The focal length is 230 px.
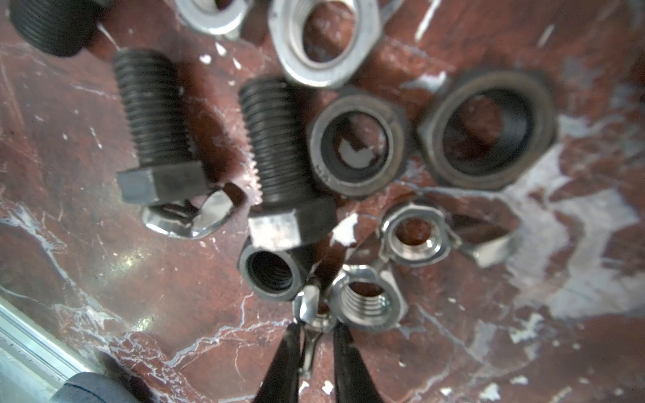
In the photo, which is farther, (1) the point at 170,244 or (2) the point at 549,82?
(1) the point at 170,244

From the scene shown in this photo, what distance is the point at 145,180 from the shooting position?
6.3cm

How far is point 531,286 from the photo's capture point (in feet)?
0.230

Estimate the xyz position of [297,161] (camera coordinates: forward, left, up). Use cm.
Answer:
(6.1, 0.5, 1.1)

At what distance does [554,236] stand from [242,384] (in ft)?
0.511

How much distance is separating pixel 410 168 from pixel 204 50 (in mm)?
71

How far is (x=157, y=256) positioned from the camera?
0.111 meters

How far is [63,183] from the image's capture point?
0.110 metres

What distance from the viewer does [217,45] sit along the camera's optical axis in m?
0.068

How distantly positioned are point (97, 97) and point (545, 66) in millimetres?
141

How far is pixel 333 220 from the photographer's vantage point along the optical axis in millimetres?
63

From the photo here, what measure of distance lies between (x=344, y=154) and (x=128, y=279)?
5.26 inches

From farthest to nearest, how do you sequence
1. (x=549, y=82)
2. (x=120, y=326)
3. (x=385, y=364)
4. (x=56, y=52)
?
1. (x=120, y=326)
2. (x=385, y=364)
3. (x=56, y=52)
4. (x=549, y=82)

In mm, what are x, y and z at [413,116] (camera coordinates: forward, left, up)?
(61, -27, 22)

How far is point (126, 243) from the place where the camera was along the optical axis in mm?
114

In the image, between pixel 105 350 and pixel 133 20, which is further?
pixel 105 350

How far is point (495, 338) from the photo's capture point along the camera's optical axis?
0.262 ft

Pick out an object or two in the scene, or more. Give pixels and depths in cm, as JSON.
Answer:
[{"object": "small silver wing nut", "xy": [314, 311], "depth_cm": 7.9}]
